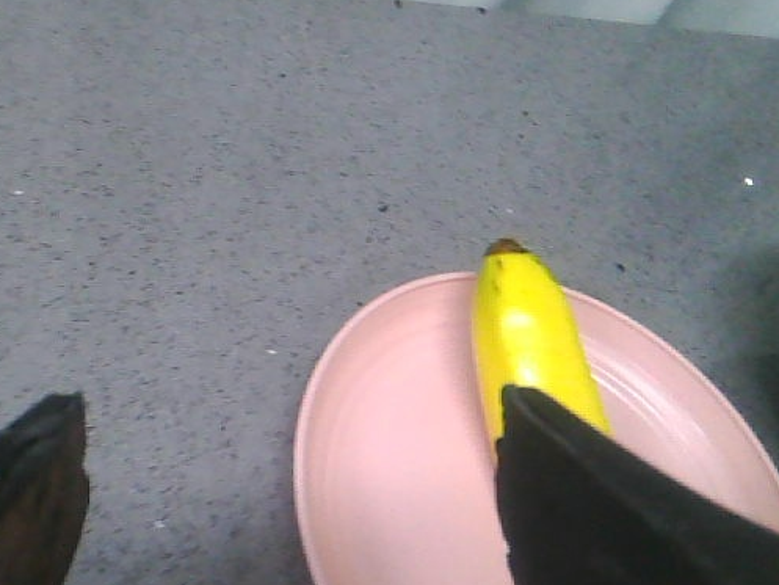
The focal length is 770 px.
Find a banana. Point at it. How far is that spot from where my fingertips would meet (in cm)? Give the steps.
Where the fingertips would meet: pixel (288, 481), depth ≈ 11.6 cm
Banana: pixel (528, 347), depth ≈ 28.1 cm
Ahead = object depth − fingertip depth = 28.1 − 11.6 = 16.5 cm
Right of the fingertips ≈ 8.7 cm
Down from the fingertips ≈ -0.2 cm
Distance = √(ahead² + right² + down²) = √(16.5² + 8.7² + (-0.2)²) = 18.7 cm
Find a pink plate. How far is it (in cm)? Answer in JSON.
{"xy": [392, 465], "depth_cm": 29.6}
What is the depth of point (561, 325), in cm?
28.8
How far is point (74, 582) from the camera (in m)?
0.25
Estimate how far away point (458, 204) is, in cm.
40.1
